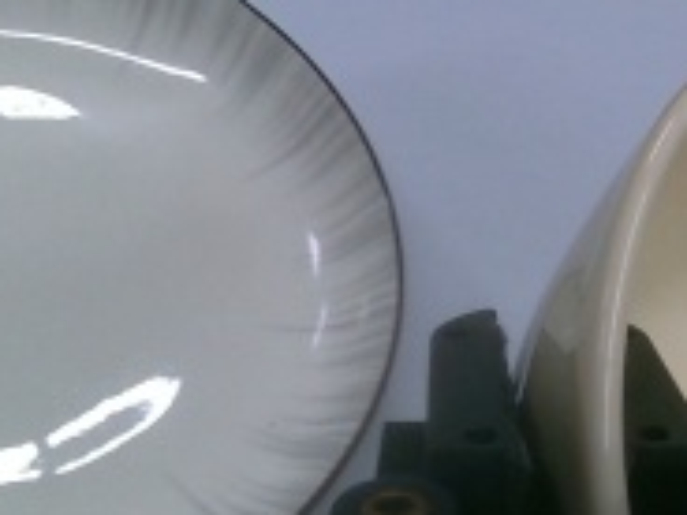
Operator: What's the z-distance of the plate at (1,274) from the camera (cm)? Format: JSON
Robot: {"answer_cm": 19.7}
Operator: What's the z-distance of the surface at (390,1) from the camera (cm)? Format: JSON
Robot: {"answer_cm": 28.4}
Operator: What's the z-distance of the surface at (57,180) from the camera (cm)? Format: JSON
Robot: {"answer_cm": 21.1}
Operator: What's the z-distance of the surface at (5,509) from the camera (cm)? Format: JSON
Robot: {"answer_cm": 16.8}
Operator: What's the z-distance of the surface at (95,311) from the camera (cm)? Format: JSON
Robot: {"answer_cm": 19.7}
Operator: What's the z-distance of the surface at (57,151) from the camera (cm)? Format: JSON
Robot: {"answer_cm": 21.5}
